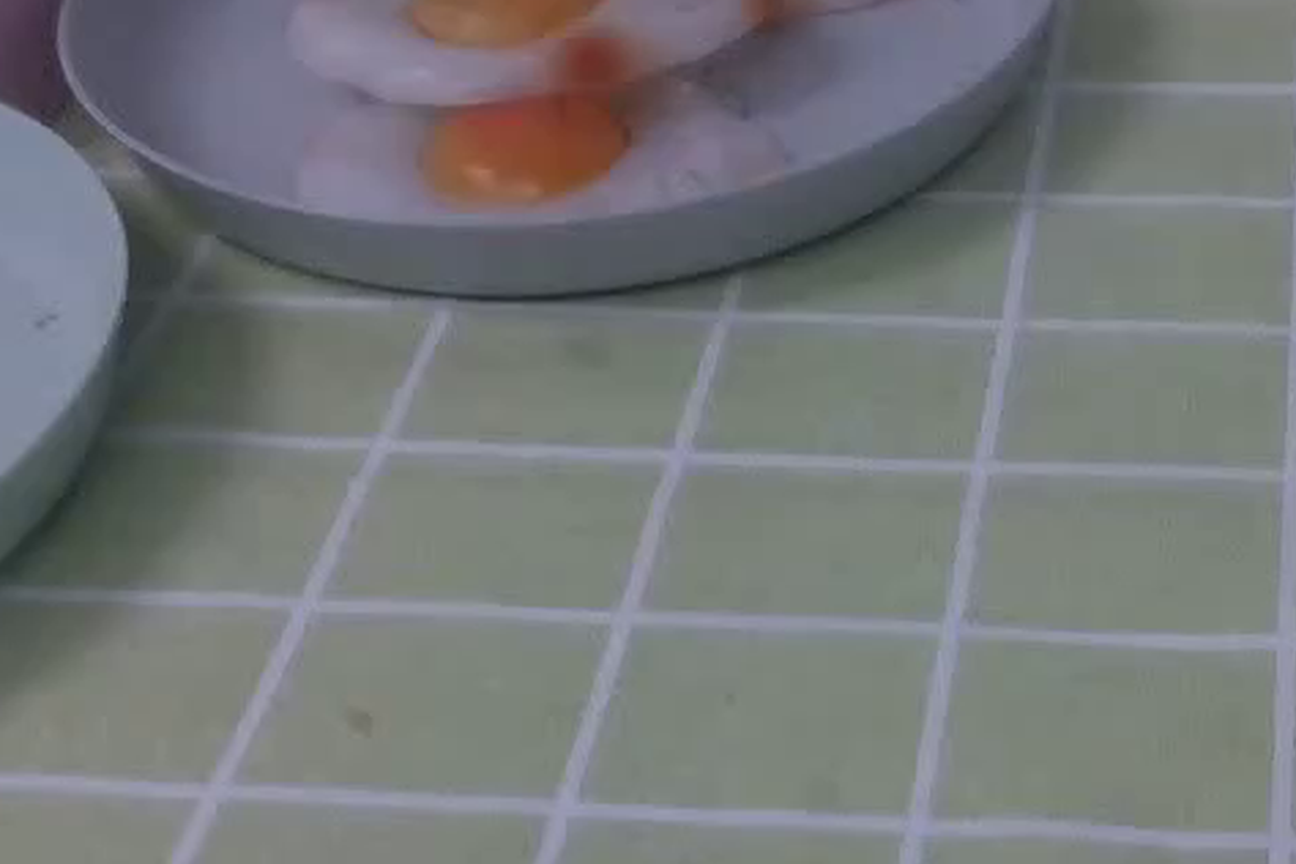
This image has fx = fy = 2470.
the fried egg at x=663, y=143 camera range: 446mm.
